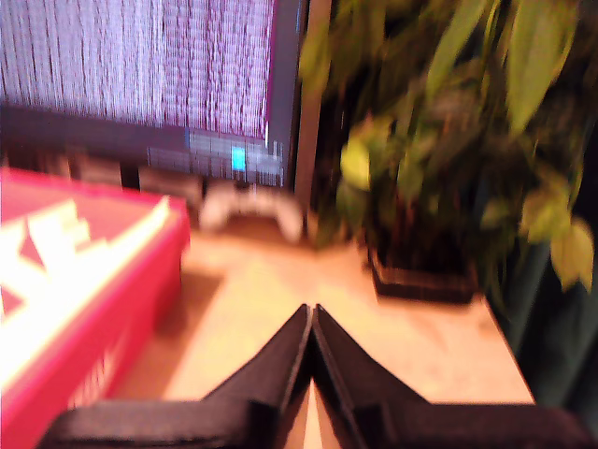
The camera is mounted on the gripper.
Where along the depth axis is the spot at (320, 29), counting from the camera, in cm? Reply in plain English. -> The spot at (320, 29) has a depth from the camera of 44.7 cm.
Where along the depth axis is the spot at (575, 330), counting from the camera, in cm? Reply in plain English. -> The spot at (575, 330) has a depth from the camera of 64.9 cm.
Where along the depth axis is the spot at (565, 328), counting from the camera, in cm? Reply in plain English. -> The spot at (565, 328) has a depth from the camera of 65.4 cm.
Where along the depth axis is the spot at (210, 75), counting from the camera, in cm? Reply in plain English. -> The spot at (210, 75) has a depth from the camera of 47.2 cm.
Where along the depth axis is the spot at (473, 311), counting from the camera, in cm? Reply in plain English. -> The spot at (473, 311) has a depth from the camera of 52.3 cm.
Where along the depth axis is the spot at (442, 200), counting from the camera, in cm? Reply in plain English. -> The spot at (442, 200) has a depth from the camera of 48.0 cm.
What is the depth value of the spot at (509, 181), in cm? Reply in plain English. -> The distance from the camera to the spot at (509, 181) is 44.4 cm.
